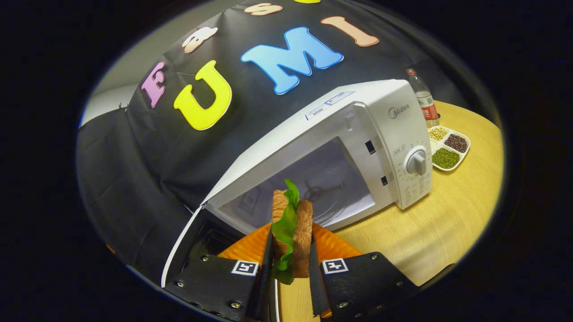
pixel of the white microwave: column 385, row 129
